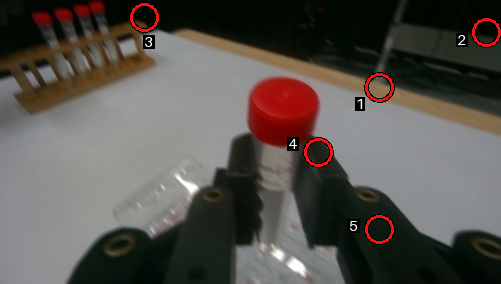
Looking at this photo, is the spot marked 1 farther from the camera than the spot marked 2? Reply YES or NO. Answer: NO.
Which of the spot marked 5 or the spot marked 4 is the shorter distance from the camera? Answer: The spot marked 5.
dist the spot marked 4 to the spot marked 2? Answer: 204.7 cm.
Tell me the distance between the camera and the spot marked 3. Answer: 138.7 cm.
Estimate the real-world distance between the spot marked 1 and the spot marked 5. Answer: 51.4 cm.
